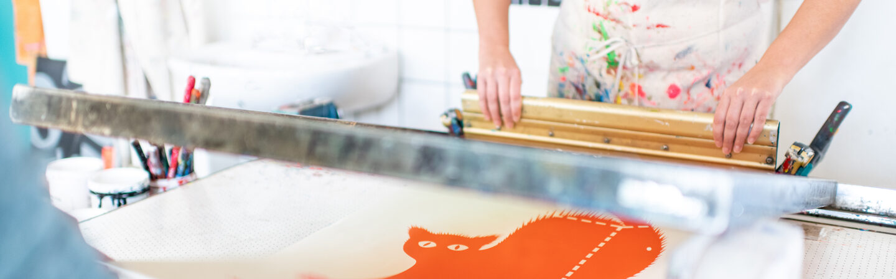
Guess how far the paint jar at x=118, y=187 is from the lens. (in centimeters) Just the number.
141.8

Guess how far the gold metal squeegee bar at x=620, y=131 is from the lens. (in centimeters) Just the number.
127.8

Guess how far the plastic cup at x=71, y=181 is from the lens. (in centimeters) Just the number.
159.7

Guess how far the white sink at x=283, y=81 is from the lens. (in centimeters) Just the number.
199.8

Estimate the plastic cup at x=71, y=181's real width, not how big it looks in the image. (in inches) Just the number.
3.8

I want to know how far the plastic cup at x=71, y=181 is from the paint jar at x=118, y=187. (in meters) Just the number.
0.246

